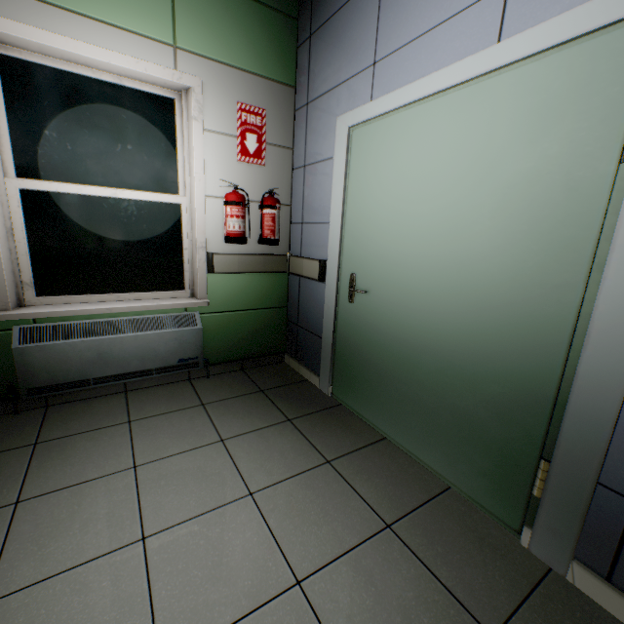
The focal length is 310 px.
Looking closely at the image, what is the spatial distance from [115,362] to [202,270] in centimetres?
97

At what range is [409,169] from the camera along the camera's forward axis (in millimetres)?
1814

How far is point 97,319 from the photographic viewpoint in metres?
2.36

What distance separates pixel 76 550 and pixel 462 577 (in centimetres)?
162

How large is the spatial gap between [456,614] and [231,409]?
175cm

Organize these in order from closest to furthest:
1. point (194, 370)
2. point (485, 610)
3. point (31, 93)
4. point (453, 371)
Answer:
1. point (485, 610)
2. point (453, 371)
3. point (31, 93)
4. point (194, 370)

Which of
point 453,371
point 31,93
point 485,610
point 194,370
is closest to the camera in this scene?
point 485,610

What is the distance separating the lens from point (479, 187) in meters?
1.49

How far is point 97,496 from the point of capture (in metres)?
1.58

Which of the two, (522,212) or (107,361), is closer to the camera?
(522,212)

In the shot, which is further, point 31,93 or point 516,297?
point 31,93

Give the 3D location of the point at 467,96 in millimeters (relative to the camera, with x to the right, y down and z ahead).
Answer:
(746, -1036, 1496)

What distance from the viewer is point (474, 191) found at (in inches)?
59.3

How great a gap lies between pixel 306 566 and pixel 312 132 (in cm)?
289

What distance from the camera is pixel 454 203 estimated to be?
1.59 metres

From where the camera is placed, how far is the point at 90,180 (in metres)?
2.30

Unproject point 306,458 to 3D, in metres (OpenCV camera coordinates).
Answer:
(-0.03, 0.91, 1.93)

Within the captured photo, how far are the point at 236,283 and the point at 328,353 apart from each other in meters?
1.07

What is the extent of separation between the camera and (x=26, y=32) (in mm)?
1835

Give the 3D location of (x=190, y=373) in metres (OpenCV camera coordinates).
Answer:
(-1.10, 0.56, 2.84)

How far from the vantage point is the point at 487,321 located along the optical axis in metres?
1.51

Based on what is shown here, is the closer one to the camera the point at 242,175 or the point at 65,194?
the point at 65,194

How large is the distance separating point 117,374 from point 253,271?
54.5 inches
